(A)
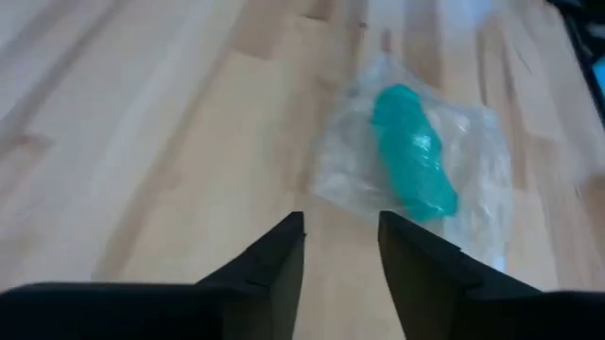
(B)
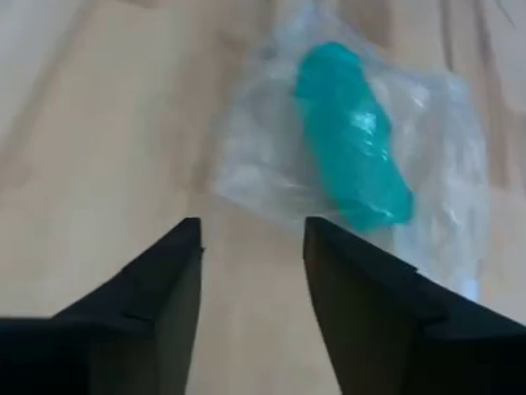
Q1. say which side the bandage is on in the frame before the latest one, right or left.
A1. right

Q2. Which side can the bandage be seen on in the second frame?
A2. right

